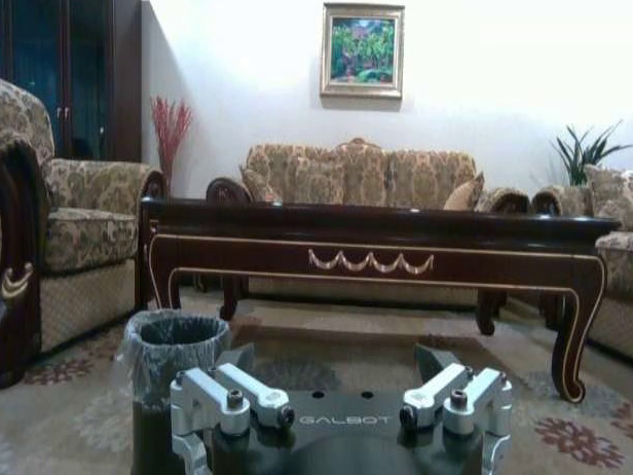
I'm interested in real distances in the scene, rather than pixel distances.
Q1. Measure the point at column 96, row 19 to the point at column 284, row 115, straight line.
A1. 1.71m

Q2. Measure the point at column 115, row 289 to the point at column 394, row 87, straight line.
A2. 2.56m

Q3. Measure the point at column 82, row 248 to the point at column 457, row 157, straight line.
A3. 2.66m

